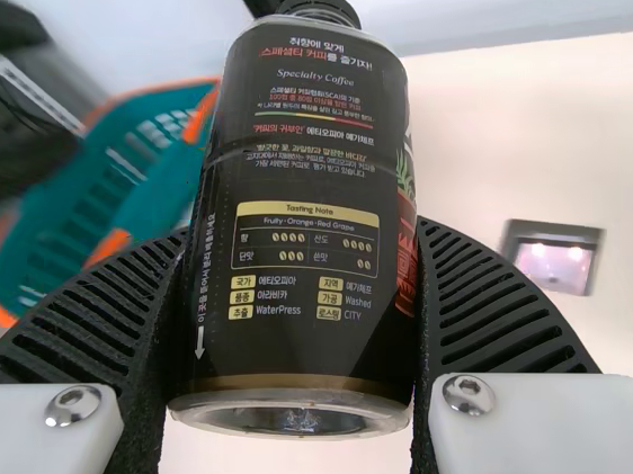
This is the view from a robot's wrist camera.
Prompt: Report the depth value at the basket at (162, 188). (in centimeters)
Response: 50.0

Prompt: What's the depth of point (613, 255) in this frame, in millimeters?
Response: 271

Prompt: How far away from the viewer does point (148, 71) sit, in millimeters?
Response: 892

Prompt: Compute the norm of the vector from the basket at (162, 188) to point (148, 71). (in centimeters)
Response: 50.8

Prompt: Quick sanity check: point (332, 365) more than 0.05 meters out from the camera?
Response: yep

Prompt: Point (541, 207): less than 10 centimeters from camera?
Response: nope

